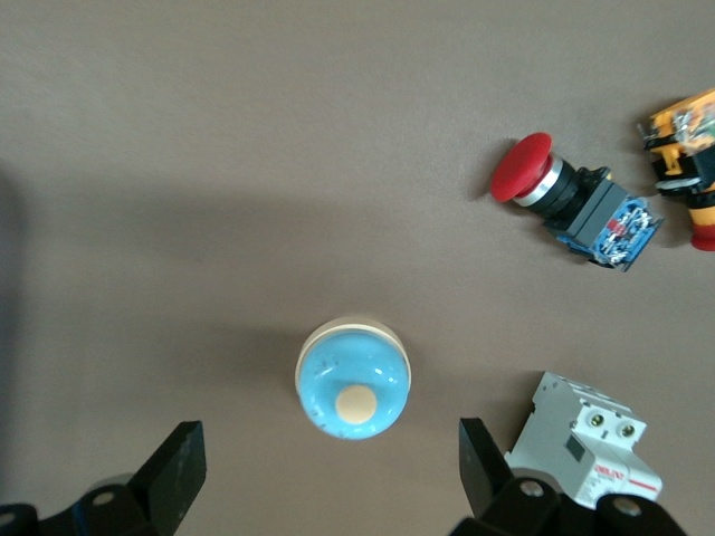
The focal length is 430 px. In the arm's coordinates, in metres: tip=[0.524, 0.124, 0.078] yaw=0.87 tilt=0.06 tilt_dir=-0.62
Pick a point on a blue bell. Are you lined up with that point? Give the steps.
Blue bell: pixel (354, 381)
Spot straight below the gripper: (336, 372)
Gap right in the image ≈ 0.009 m
Gap up in the image ≈ -0.004 m
Image right, in the arm's axes = (cos(yaw), sin(yaw)) = (cos(0.87), sin(0.87)) = (0.645, 0.764)
Image up, in the arm's axes = (-sin(yaw), cos(yaw)) = (-0.764, 0.645)
Move = gap right × image right + gap up × image up = 0.009 × (0.645, 0.764) + (-0.004) × (-0.764, 0.645) = (0.009, 0.004) m
Target = tip + move = (0.524, 0.124) + (0.009, 0.004) = (0.533, 0.128) m
Length of the move = √(0.009² + 0.004²) = 0.010 m
Lined up (within 0.02 m)? 0.010 < 0.02, so yes
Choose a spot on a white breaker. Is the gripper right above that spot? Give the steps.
White breaker: pixel (587, 441)
Spot straight below the gripper: (336, 372)
Gap right in the image ≈ 0.122 m
Gap up in the image ≈ -0.033 m
Image right, in the arm's axes = (cos(yaw), sin(yaw)) = (cos(0.87), sin(0.87)) = (0.645, 0.764)
Image up, in the arm's axes = (-sin(yaw), cos(yaw)) = (-0.764, 0.645)
Move = gap right × image right + gap up × image up = 0.122 × (0.645, 0.764) + (-0.033) × (-0.764, 0.645) = (0.104, 0.072) m
Target = tip + move = (0.524, 0.124) + (0.104, 0.072) = (0.628, 0.196) m
Length of the move = √(0.104² + 0.072²) = 0.126 m
Lined up (within 0.02 m)? 0.126 ≥ 0.02, so no
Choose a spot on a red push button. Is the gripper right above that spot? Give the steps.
Red push button: pixel (570, 195)
Spot straight below the gripper: (336, 372)
Gap right in the image ≈ 0.113 m
Gap up in the image ≈ 0.085 m
Image right, in the arm's axes = (cos(yaw), sin(yaw)) = (cos(0.87), sin(0.87)) = (0.645, 0.764)
Image up, in the arm's axes = (-sin(yaw), cos(yaw)) = (-0.764, 0.645)
Move = gap right × image right + gap up × image up = 0.113 × (0.645, 0.764) + 0.085 × (-0.764, 0.645) = (0.008, 0.141) m
Target = tip + move = (0.524, 0.124) + (0.008, 0.141) = (0.532, 0.265) m
Length of the move = √(0.008² + 0.141²) = 0.141 m
Lined up (within 0.02 m)? 0.141 ≥ 0.02, so no
